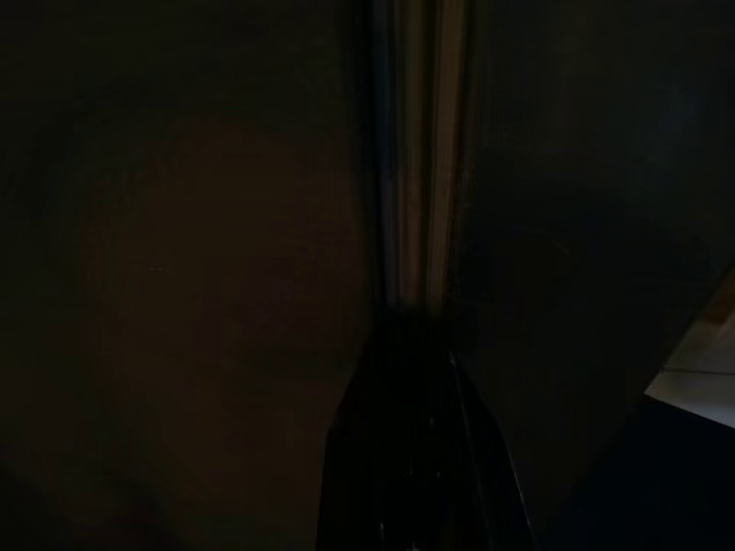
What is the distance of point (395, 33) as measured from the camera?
61mm

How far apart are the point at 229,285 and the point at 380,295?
0.102ft

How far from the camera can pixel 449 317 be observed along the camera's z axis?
0.091 m

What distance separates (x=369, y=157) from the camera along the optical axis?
74 millimetres

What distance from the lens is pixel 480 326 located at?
9.5cm

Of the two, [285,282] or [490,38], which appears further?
[285,282]

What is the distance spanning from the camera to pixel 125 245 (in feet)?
0.302

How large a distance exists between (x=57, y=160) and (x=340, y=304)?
0.059 metres

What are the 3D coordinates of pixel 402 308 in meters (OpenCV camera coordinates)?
(0.008, 0.005, 0.087)

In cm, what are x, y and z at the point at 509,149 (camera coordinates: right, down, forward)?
(2.4, -2.1, 7.4)

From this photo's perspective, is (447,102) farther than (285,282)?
No

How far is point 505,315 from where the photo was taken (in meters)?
0.094

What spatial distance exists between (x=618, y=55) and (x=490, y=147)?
0.074 ft

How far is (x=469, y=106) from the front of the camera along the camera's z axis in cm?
6.8

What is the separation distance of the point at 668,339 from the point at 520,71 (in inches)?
2.90

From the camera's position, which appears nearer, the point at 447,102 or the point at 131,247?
the point at 447,102

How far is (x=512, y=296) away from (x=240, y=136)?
0.195ft

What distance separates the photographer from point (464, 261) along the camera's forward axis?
0.086 meters

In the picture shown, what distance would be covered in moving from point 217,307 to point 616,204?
0.265 feet

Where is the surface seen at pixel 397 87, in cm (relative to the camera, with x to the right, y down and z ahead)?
(0.5, -2.8, 6.4)

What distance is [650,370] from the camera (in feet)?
0.355
